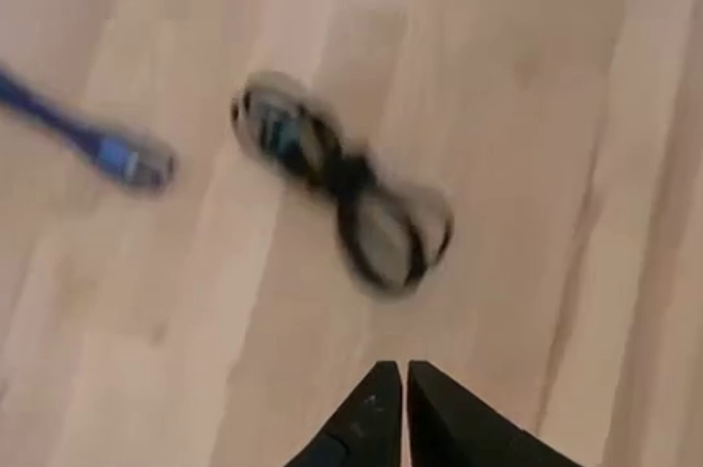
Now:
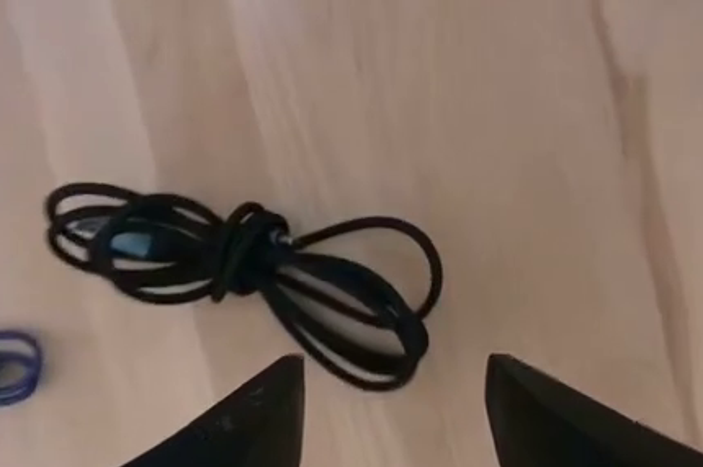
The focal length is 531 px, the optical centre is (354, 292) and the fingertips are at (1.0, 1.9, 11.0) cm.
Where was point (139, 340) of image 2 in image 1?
[240, 188]
